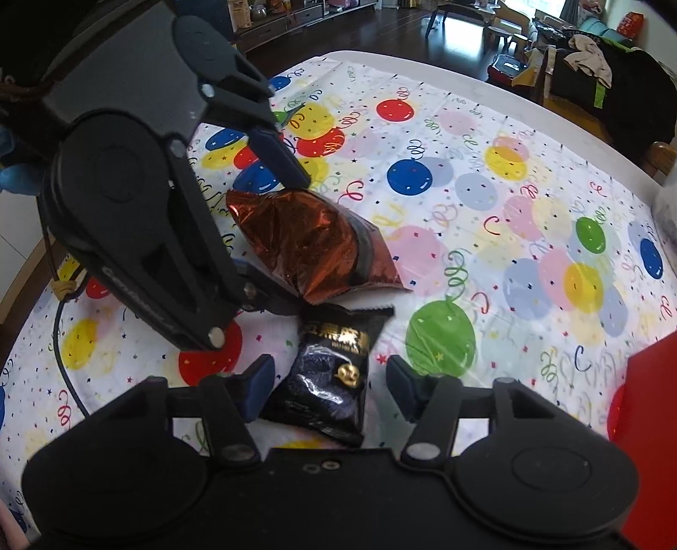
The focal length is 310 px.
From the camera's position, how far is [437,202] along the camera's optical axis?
0.767ft

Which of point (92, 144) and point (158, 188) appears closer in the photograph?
point (92, 144)

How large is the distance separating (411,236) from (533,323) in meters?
0.106

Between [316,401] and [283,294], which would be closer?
[316,401]

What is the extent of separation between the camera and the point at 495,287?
0.643 feet

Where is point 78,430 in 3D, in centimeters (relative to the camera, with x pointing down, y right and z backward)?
(3.3, -5.9, -5.0)

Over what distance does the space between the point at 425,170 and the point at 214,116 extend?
0.185 m

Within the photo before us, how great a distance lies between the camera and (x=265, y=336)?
0.188 metres

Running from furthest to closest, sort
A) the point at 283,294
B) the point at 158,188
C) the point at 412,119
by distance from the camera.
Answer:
the point at 412,119 → the point at 283,294 → the point at 158,188

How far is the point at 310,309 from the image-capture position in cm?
16.8

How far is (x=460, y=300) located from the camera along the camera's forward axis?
7.61 inches

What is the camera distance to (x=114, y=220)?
0.236 feet

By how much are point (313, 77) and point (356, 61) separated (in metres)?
0.086

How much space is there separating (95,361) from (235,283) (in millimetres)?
164

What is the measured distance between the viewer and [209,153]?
0.911 feet

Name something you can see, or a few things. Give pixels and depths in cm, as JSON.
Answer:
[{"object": "small black snack packet", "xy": [330, 380], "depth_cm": 13.6}]

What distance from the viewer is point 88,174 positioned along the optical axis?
64mm

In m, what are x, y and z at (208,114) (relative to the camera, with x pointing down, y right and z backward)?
(-0.082, -0.058, -0.124)
